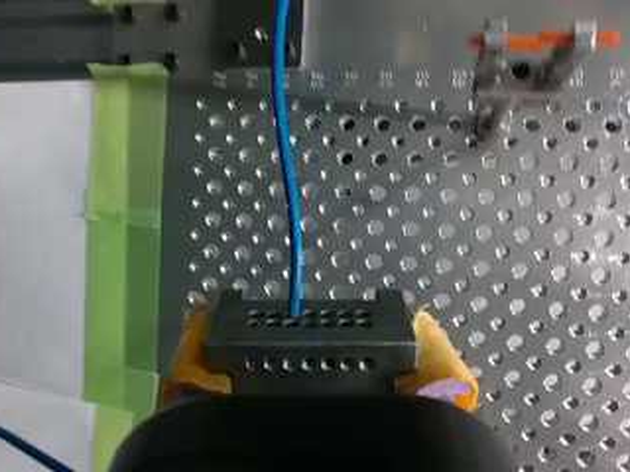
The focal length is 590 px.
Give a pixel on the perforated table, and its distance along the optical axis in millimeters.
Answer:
(432, 244), 340 millimeters

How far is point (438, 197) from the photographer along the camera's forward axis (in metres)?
0.34

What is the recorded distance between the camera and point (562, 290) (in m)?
0.32

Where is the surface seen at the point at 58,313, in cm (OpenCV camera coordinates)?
(-16.8, 5.1, 38.4)

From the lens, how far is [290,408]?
8.3cm

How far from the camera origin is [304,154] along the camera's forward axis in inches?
13.82

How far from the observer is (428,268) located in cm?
33.8

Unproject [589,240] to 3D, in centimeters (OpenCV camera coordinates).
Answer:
(14.6, 0.3, 32.1)

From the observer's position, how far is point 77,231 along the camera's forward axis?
0.38 m

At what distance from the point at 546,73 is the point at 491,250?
140 mm

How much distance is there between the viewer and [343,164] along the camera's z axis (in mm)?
349

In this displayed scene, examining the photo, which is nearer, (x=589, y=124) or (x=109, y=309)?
(x=589, y=124)

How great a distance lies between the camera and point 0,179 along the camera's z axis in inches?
15.46

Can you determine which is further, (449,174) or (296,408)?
(449,174)

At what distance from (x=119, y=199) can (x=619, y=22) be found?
0.30m

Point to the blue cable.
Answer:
(288, 166)

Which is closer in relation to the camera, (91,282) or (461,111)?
(461,111)

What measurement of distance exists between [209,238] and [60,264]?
0.10m

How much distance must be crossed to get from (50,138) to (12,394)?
0.17 metres

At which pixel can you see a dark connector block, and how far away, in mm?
(274,341), 116 mm
